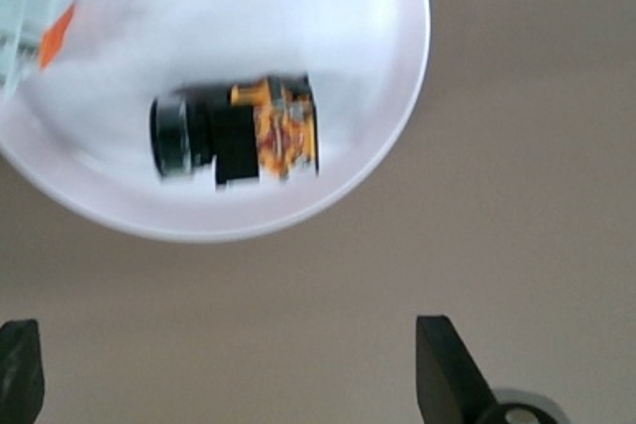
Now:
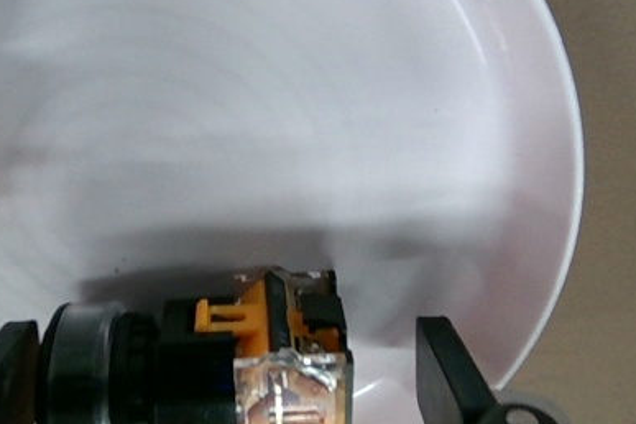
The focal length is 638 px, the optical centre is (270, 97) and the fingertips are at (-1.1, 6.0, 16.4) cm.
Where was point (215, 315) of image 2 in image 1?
[242, 91]
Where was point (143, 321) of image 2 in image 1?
[200, 105]
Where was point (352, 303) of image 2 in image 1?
[317, 94]
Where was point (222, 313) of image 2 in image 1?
[245, 90]
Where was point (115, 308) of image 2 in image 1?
[186, 96]
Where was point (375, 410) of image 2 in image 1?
[332, 162]
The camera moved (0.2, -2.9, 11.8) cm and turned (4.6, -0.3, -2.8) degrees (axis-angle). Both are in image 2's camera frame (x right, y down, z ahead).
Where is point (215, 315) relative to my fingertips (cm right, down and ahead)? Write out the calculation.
Match in image 1: (242, 91)
Lens distortion: small
With the camera's turn undone = (242, 91) rotated by (-4.6, 0.3, 2.8) degrees = (244, 141)
Shift in y = 141 - 315 = -174 px
Pixels from centre = 141 - 97 = 44 px
Depth = (focal length * move down - pixels from centre * move ahead) / shift = (638 * (-2.9) - 44 * 11.8) / (-174) = (-1850.2 - 519.2) / (-174) = -2369.4 / (-174) = 13.6 cm
Right of the camera = (x - centre x) * depth / focal length = (215 - 270) * 13.6 / 638 = -1.2 cm
Down from the camera = (y - centre y) * depth / focal length = (315 - 97) * 13.6 / 638 = 4.6 cm
Offset = (right, down, depth) - fingertips = (-1.2, 4.6, 13.6) - (-1.1, 6.0, 16.4) = (-0.1, -1.4, -2.8) cm
Is that point where the fingertips would close? maybe
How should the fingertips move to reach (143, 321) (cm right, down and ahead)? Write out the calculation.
Match in image 1: (200, 105)
Lens distortion: small
With the camera's turn undone = (200, 105) rotated by (-4.6, 0.3, 2.8) degrees = (202, 153)
Shift in y = 153 - 321 = -168 px
Pixels from centre = 153 - 97 = 56 px
Depth = (focal length * move down - pixels from centre * move ahead) / shift = (638 * (-2.9) - 56 * 11.8) / (-168) = (-1850.2 - 660.8) / (-168) = -2511 / (-168) = 14.9 cm
Right of the camera = (x - centre x) * depth / focal length = (143 - 270) * 14.9 / 638 = -3.0 cm
Down from the camera = (y - centre y) * depth / focal length = (321 - 97) * 14.9 / 638 = 5.2 cm
Offset = (right, down, depth) - fingertips = (-3.0, 5.2, 14.9) - (-1.1, 6.0, 16.4) = (-1.9, -0.8, -1.5) cm
Is that point where the fingertips would close? yes
